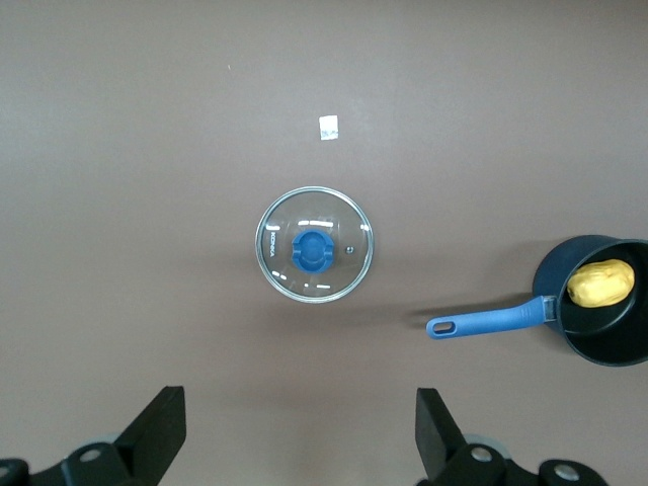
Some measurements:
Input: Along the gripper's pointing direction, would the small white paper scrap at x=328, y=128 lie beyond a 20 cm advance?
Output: yes
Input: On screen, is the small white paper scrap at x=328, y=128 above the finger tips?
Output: yes
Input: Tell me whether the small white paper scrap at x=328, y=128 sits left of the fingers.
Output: no
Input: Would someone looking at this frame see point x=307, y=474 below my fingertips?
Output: yes
